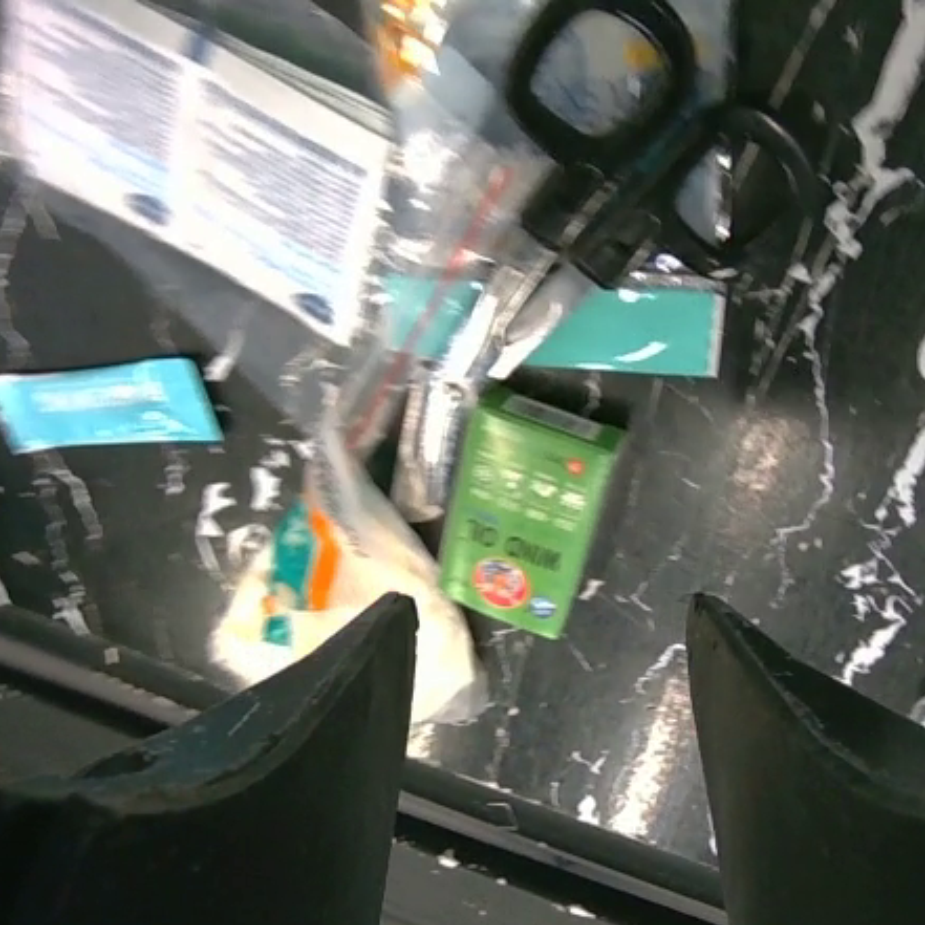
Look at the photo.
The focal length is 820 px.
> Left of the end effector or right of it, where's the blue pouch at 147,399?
left
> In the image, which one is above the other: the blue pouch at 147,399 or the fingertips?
the blue pouch at 147,399
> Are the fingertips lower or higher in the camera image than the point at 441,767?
higher
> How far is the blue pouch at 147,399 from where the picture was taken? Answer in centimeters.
23.1 centimeters
